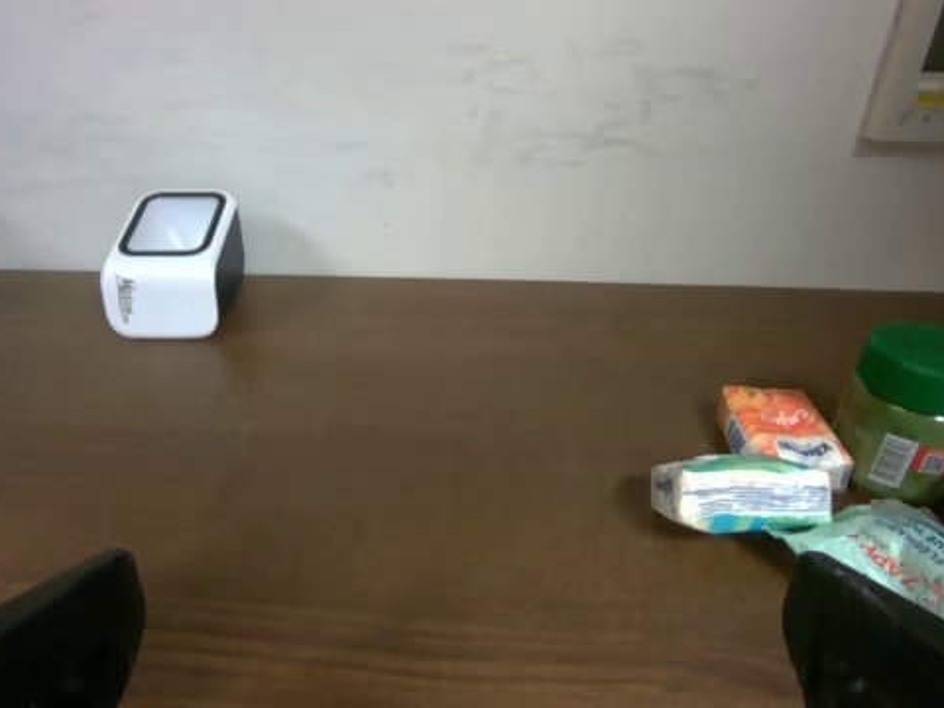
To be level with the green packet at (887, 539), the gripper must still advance 15.2 centimeters.
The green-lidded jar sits 32.6 centimeters from the gripper's fingertips.
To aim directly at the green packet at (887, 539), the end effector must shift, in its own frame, down.
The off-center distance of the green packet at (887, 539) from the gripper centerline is 19.2 centimeters to the right.
